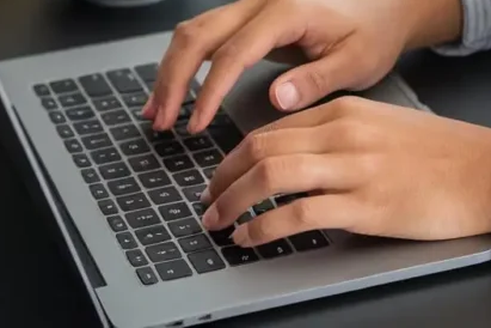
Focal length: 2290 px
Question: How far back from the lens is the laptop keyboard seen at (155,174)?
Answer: The camera is 1.511 m from the laptop keyboard seen at (155,174).

